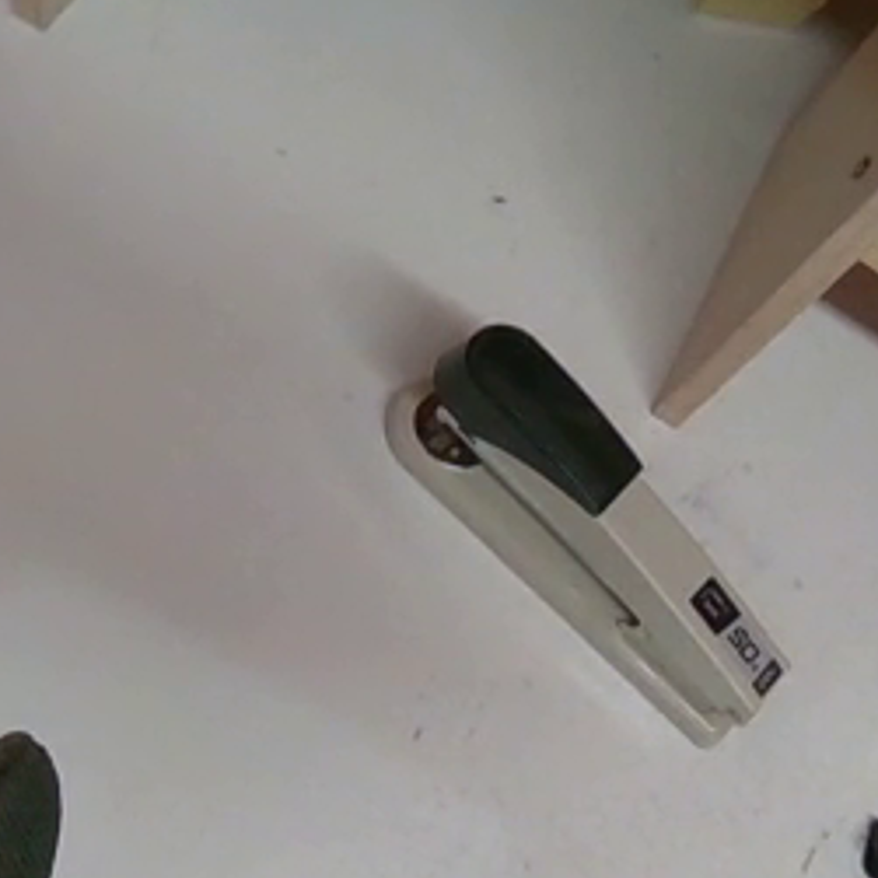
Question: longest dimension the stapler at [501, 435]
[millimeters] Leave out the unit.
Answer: 143

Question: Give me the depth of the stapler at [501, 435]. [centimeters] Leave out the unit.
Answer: 40.8

